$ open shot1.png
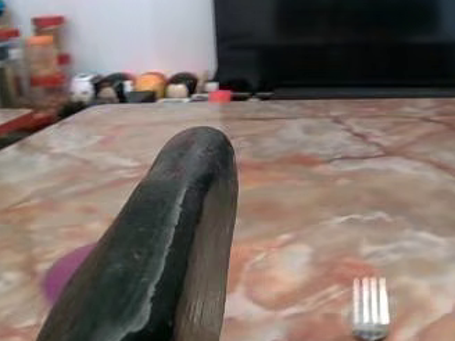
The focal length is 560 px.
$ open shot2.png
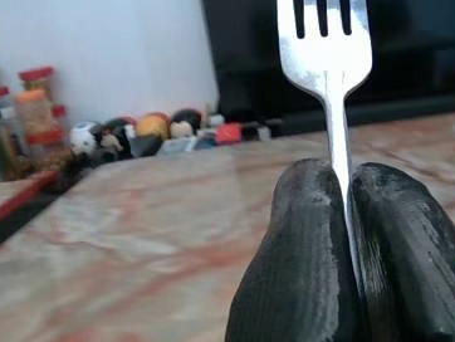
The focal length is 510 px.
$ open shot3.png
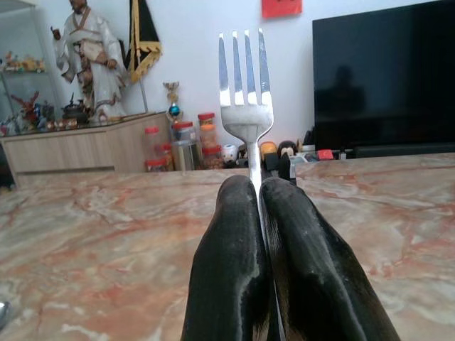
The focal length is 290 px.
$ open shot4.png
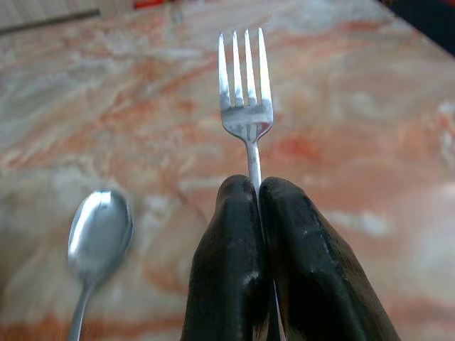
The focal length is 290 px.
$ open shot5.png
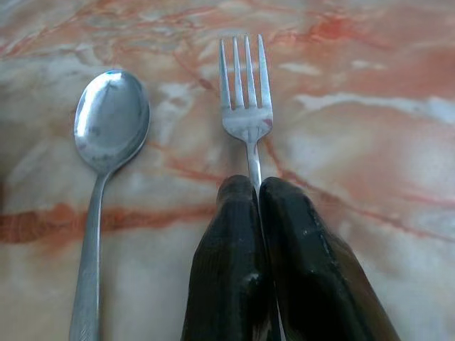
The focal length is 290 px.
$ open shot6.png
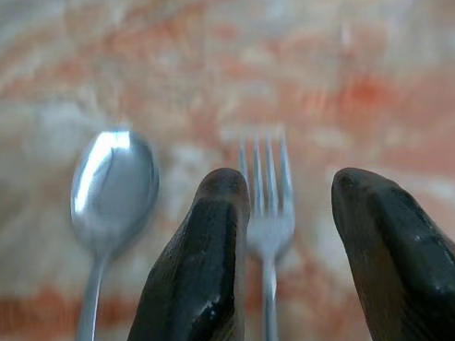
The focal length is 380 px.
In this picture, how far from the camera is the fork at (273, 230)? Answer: Roughly 5.7 in.
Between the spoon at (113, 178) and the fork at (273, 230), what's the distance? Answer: Around 2.7 in.
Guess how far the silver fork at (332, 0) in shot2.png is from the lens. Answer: Somewhere near 4.9 in.
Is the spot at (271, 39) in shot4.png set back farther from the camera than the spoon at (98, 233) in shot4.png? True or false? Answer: true
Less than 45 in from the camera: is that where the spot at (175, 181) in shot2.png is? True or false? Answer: true
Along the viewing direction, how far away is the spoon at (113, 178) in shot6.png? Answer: It's roughly 6.3 in from the lens.
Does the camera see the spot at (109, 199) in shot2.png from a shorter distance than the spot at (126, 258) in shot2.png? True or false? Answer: false
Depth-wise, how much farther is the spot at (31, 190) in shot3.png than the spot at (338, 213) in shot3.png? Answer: 15.9 in farther.
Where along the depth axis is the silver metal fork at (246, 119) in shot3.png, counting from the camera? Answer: Its depth is about 4.9 in.
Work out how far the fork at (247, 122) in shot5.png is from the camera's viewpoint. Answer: Looks like 5.4 in.
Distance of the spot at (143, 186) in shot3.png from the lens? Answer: Approximately 34.6 in.
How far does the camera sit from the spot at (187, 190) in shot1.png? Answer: 3.0 in from the camera.
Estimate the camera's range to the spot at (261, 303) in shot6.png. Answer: 5.1 in.
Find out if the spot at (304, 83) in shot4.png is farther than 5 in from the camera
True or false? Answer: true
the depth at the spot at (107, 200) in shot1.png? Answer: Depth: 25.8 in.
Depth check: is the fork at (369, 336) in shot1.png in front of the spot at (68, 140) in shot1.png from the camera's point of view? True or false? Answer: true
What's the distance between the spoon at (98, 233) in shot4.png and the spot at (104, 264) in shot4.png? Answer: I'd say 0.7 in.
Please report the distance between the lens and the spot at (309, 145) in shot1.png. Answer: Close to 31.3 in.
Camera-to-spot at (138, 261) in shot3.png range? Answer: Around 18.7 in.
